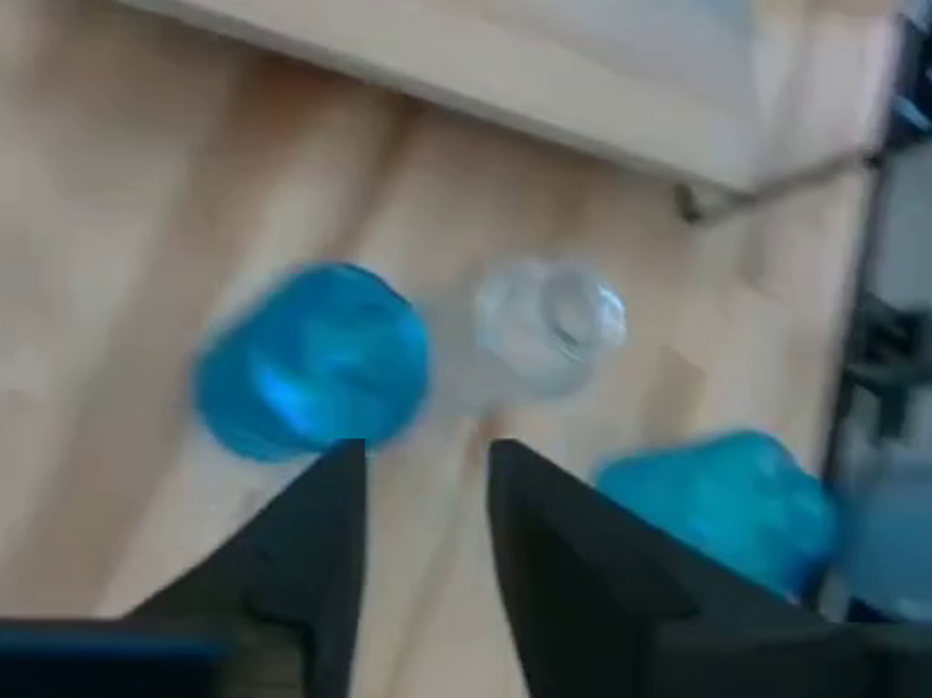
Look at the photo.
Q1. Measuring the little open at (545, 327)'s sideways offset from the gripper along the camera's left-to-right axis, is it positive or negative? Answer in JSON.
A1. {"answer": "positive"}

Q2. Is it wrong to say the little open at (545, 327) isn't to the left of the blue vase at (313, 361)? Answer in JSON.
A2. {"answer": "no"}

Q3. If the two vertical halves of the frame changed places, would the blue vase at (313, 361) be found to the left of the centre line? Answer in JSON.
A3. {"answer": "no"}

